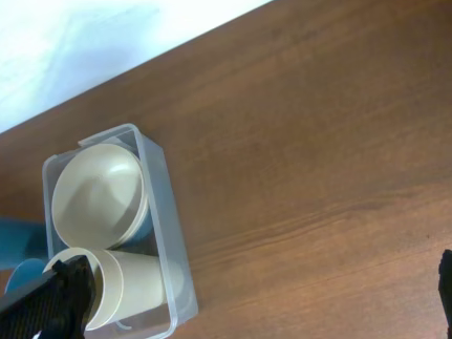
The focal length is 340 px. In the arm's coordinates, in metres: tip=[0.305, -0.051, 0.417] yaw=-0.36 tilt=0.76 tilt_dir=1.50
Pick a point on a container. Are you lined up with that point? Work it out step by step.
Container: at (166, 239)
Going straight down, the gripper lands at: (336, 257)
Offset right in the image ≈ -0.235 m
Offset up in the image ≈ 0.023 m
Image right, in the arm's axes = (cos(yaw), sin(yaw)) = (cos(-0.36), sin(-0.36)) = (0.936, -0.352)
Image up, in the arm's axes = (-sin(yaw), cos(yaw)) = (0.352, 0.936)
Move = offset right × image right + offset up × image up = -0.235 × (0.936, -0.352) + 0.023 × (0.352, 0.936) = (-0.212, 0.104) m
New position = tip + move = (0.305, -0.051) + (-0.212, 0.104) = (0.093, 0.053) m
Length of the move = √((-0.212)² + 0.104²) = 0.236 m
Lined up (within 0.02 m)? 0.236 ≥ 0.02, so no
